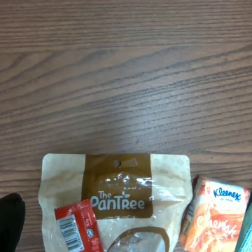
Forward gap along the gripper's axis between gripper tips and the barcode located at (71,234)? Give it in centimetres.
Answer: approximately 7.0 centimetres
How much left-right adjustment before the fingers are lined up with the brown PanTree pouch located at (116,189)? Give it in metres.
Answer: left: 0.025 metres
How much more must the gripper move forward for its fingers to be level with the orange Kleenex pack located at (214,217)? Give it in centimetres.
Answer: approximately 9.1 centimetres
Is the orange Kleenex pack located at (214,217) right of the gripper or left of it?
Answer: right
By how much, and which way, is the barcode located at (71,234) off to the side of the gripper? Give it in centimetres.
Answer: left: 6.3 centimetres
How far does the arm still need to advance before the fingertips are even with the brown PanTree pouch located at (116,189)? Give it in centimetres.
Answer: approximately 10.4 centimetres
